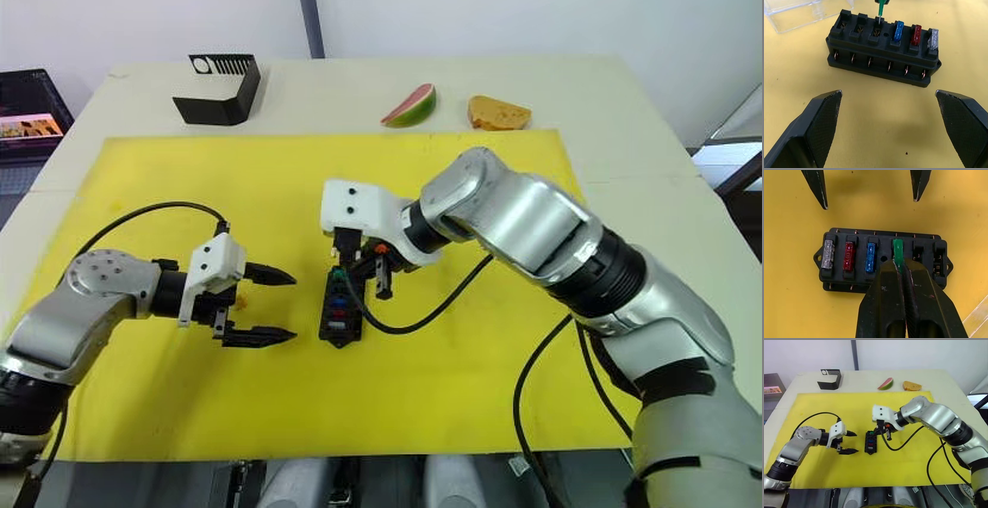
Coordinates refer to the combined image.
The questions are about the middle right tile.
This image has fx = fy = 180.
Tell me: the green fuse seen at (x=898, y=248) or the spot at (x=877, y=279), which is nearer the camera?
The spot at (x=877, y=279) is in front.
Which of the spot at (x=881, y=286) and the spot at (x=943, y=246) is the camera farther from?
That would be the spot at (x=943, y=246).
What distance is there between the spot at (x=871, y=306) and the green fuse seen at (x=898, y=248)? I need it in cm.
Looks like 4.4 centimetres.
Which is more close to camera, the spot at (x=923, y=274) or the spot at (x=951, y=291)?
The spot at (x=923, y=274) is closer.
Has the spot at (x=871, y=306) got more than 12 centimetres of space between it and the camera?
no
